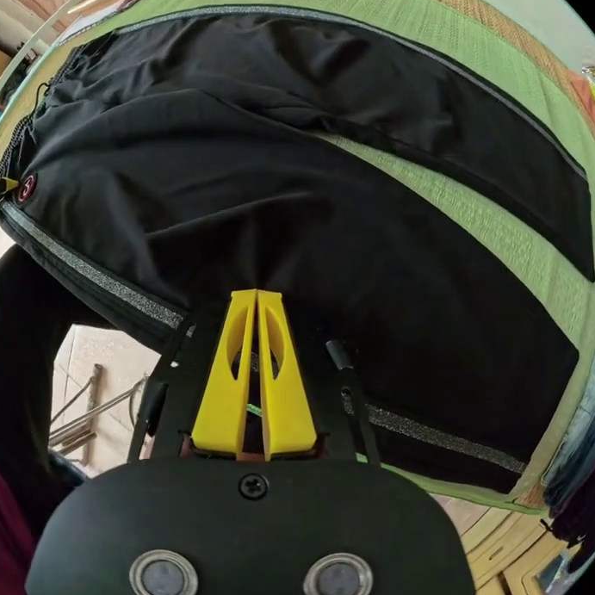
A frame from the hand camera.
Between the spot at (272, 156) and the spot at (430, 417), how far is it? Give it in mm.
About 263 mm.
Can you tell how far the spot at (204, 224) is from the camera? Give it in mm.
About 180 mm.
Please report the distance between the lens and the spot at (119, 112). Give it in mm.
About 166 mm.
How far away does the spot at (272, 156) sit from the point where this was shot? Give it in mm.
About 188 mm.
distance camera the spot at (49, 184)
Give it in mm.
About 184 mm.
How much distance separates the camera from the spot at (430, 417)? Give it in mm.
About 183 mm.
